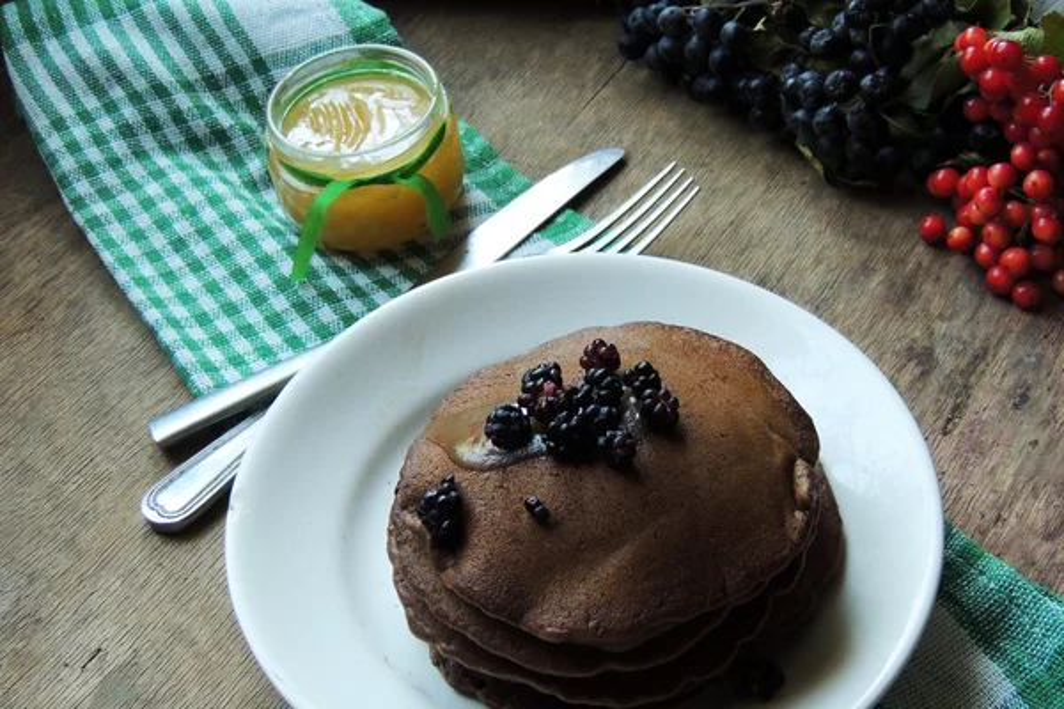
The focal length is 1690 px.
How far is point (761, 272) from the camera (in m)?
0.57
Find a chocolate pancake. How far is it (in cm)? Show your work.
Pixel: (641, 514)
Edges: (399, 553), (818, 444)
Span in the image = sqrt((818 - 399)^2 + (553 - 444)^2) = 433 px
Actual span: about 11.1 cm
Distance from the camera = focal length * actual span / span in the image = 1690 * 11.1 / 433 = 43.3 cm
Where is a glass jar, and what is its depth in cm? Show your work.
Pixel: (362, 149)
Edges: (360, 250), (366, 45)
Span in the image = sqrt((366 - 360)^2 + (250 - 45)^2) = 205 px
Actual span: about 7.1 cm
Distance from the camera = focal length * actual span / span in the image = 1690 * 7.1 / 205 = 58.5 cm
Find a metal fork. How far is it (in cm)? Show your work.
Pixel: (231, 445)
Edges: (146, 514), (694, 185)
Span in the image = sqrt((694 - 146)^2 + (514 - 185)^2) = 639 px
Actual span: about 19.4 cm
Distance from the camera = focal length * actual span / span in the image = 1690 * 19.4 / 639 = 51.3 cm
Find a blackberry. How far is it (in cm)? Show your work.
Pixel: (442, 513)
Edges: (440, 481), (445, 548)
Span in the image = sqrt((445 - 440)^2 + (548 - 481)^2) = 67 px
Actual span: about 1.7 cm
Distance from the camera = focal length * actual span / span in the image = 1690 * 1.7 / 67 = 42.9 cm
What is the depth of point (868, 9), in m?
0.56
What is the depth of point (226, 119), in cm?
62.8
